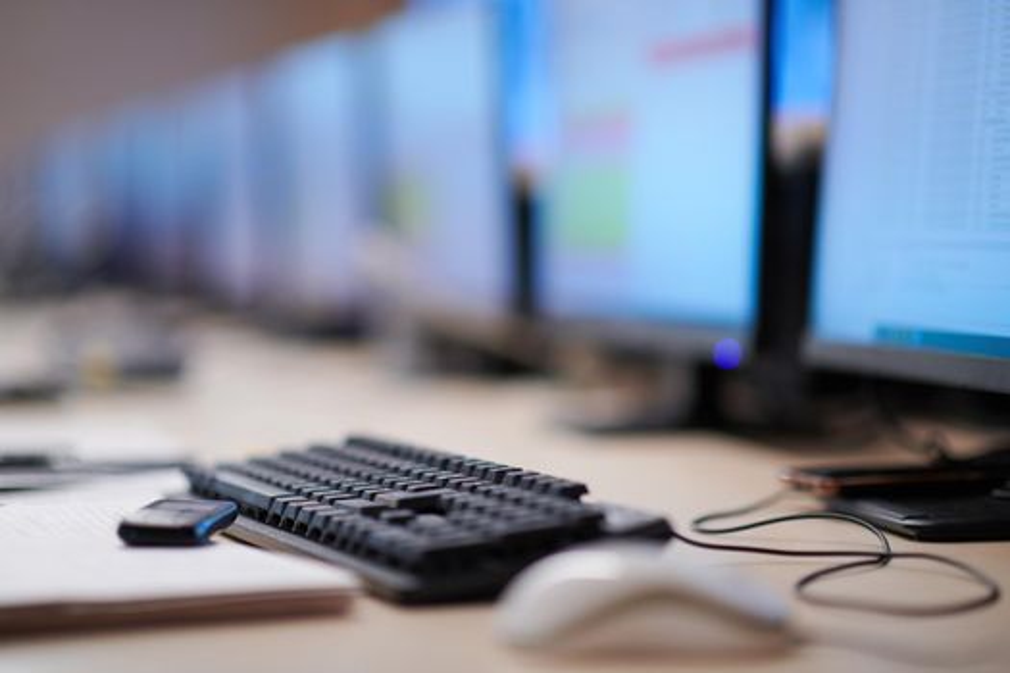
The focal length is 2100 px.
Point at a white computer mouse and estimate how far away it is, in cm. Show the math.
Position in the image: (639, 604)
Endpoints: (501, 600), (785, 612)
Apparent size = √((785 − 501)² + (612 − 600)²) = 284 px
True size ≈ 11.8 cm
Distance = focal length × true size ÷ apparent size = 2100 × 11.8 ÷ 284 = 87.3 cm
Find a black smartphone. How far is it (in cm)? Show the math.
Position in the image: (893, 479)
Endpoints: (783, 481), (1009, 475)
Apparent size = √((1009 − 783)² + (481 − 475)²) = 226 px
True size ≈ 12.4 cm
Distance = focal length × true size ÷ apparent size = 2100 × 12.4 ÷ 226 = 115.2 cm
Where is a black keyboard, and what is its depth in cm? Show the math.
Position in the image: (414, 514)
Endpoints: (191, 487), (668, 537)
Apparent size = √((668 − 191)² + (537 − 487)²) = 480 px
True size ≈ 23.2 cm
Distance = focal length × true size ÷ apparent size = 2100 × 23.2 ÷ 480 = 101.5 cm
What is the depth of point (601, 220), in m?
1.657
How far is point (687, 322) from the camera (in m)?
1.497
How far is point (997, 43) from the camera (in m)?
1.111
